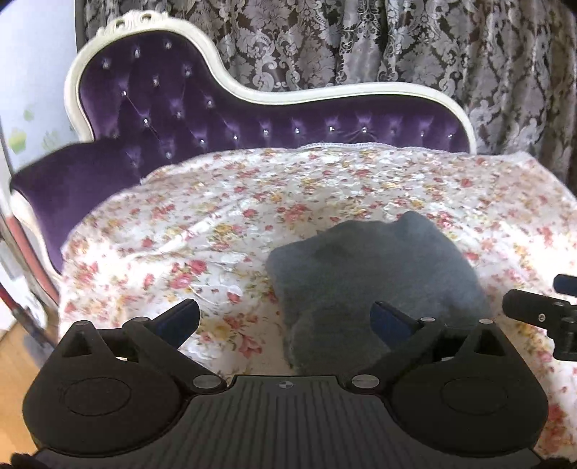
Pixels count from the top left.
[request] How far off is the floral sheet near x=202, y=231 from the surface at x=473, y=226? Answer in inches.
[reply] 17.6 inches.
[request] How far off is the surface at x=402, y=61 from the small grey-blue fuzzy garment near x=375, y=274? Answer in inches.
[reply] 30.0 inches.
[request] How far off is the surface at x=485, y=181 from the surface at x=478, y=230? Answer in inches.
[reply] 10.0 inches.
